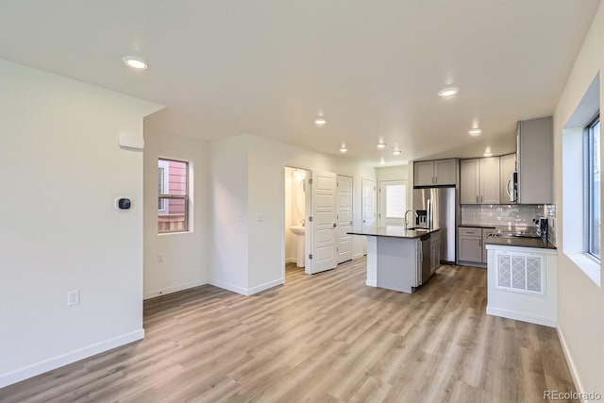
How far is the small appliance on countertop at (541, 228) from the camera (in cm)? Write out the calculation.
Edges: (541, 217), (543, 241)
Real size ≈ 33.7 cm
Apparent size = √((543 - 541)² + (241 - 217)²) = 24 px
Focal length ≈ 290 px
Depth = focal length · real size / apparent size = 290 · 33.7 / 24 = 407.2 cm
